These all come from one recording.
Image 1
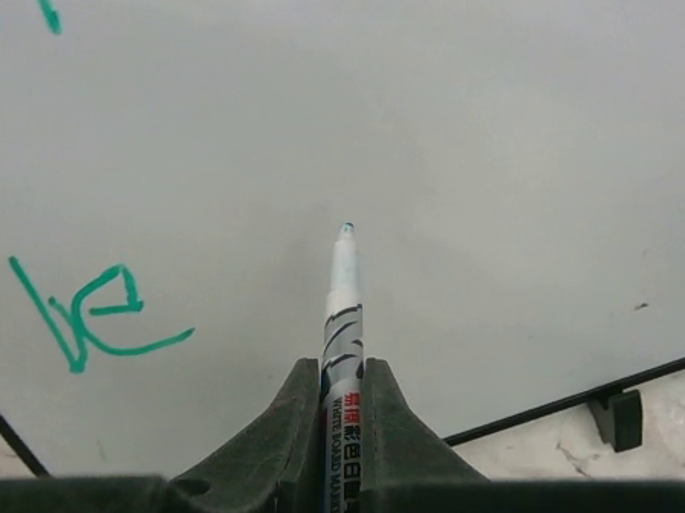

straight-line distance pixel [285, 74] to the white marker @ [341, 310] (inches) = 3.5
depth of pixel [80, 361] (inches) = 9.3
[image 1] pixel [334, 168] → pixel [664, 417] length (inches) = 7.7
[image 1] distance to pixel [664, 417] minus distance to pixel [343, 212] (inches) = 1.9
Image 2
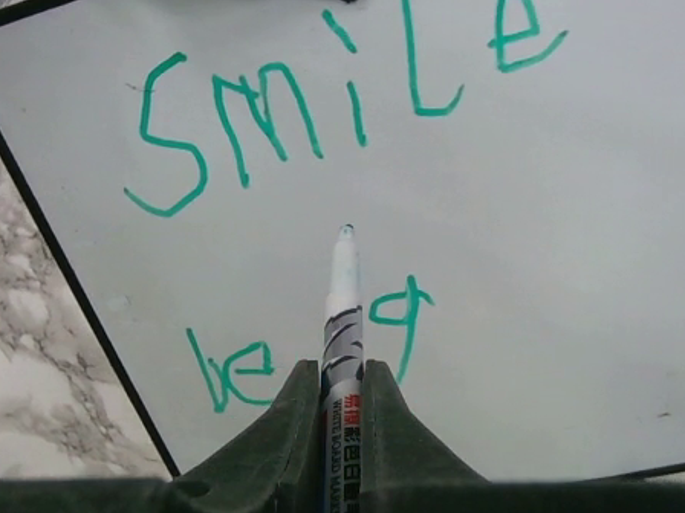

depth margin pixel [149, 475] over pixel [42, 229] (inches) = 4.5
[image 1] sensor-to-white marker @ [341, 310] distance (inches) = 5.9
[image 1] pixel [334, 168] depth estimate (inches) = 8.4
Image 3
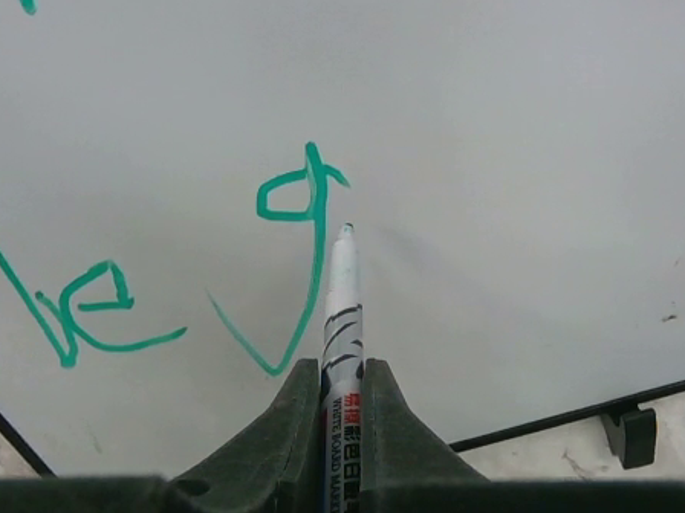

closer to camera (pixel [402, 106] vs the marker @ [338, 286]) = marker @ [338, 286]
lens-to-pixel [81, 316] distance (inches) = 8.6
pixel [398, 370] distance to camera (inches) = 9.2
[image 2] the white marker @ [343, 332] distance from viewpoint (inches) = 5.7
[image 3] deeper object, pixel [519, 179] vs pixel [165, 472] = pixel [165, 472]
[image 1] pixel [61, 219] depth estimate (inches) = 8.4
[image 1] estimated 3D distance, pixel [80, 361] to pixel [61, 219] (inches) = 2.3
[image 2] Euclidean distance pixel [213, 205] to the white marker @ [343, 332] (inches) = 5.9
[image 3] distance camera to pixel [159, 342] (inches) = 8.8
